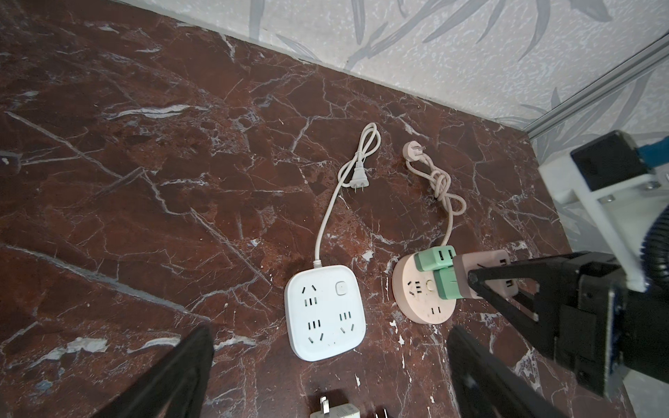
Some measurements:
The gap between the jaw tips and the plug at (412, 151) is about 422 millimeters.
Along where the gripper points, the separation between its tips and the white square power strip at (326, 323) is 139 millimeters.
The lateral offset of the white square power strip at (326, 323) from the gripper fingertips is 6 millimeters left.
